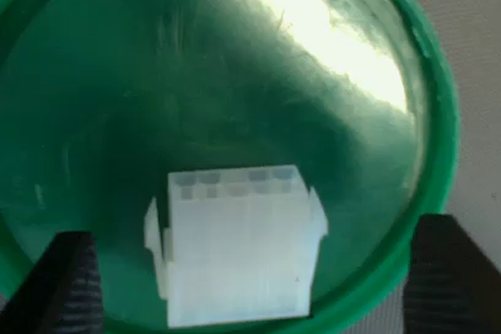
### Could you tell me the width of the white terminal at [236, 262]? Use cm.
about 2.8 cm

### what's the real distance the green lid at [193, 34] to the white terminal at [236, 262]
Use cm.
about 3.8 cm

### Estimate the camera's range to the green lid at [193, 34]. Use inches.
about 4.9 in

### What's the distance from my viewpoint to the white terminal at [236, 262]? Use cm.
about 12.2 cm

